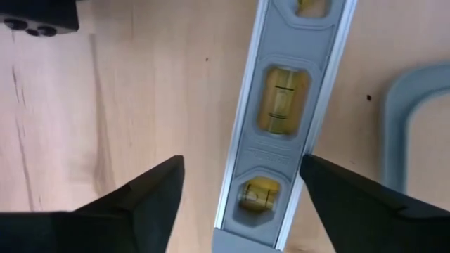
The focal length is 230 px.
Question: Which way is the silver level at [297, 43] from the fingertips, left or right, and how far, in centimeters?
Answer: Around 1.9 centimeters right.

